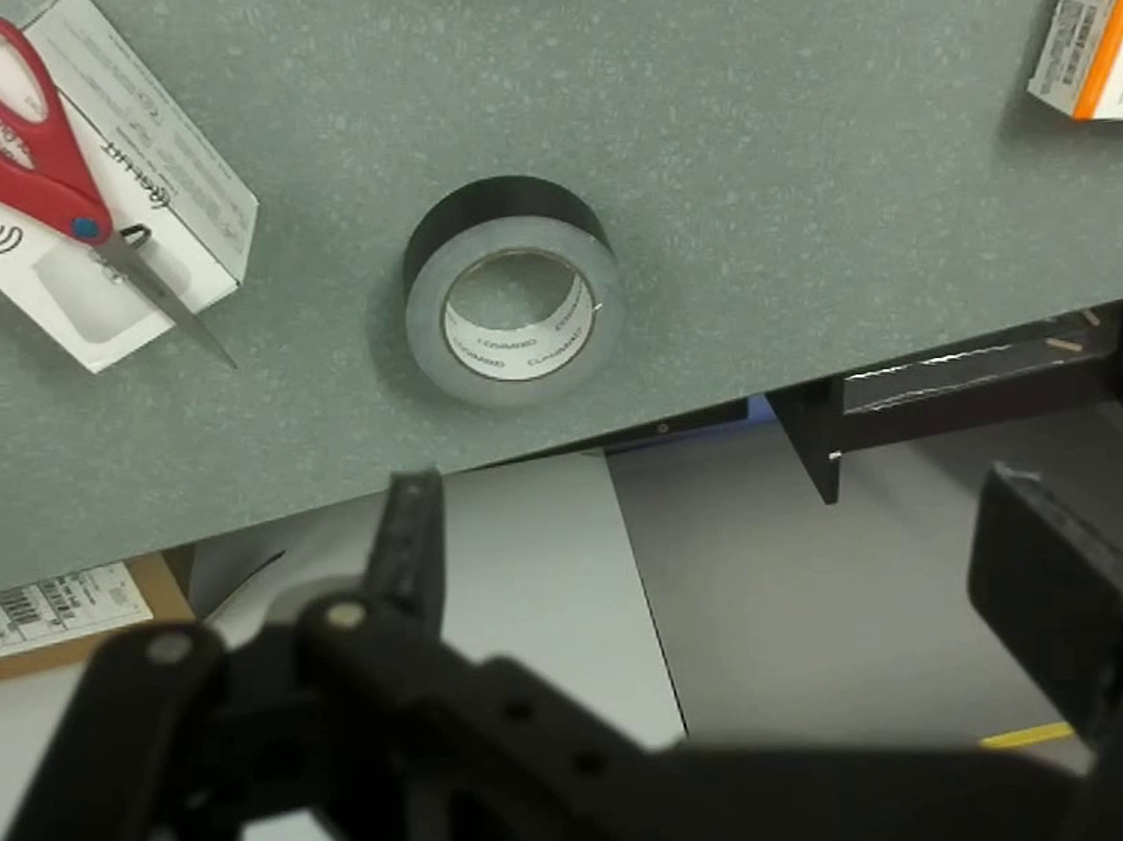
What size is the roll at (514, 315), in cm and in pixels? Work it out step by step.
Real size ≈ 12.3 cm
Edges: (497, 177), (525, 405)
Apparent size = √((525 - 497)² + (405 - 177)²) = 230 px
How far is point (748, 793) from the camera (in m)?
0.088
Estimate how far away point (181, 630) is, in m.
0.110
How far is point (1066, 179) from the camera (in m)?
0.567
